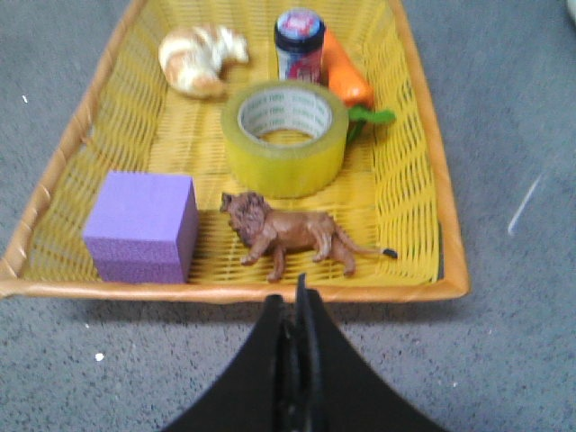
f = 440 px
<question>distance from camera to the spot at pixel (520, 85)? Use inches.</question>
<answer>Roughly 19.9 in from the viewpoint.</answer>
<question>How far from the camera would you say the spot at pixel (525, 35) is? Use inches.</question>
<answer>Looks like 22.5 in.</answer>
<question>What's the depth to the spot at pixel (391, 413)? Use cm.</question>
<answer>Roughly 6.4 cm.</answer>
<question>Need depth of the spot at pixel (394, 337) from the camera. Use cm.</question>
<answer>That's 31.7 cm.</answer>
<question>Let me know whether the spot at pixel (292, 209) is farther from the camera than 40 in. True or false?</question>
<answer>False.</answer>
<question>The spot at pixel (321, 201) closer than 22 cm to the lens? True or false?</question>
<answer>False.</answer>
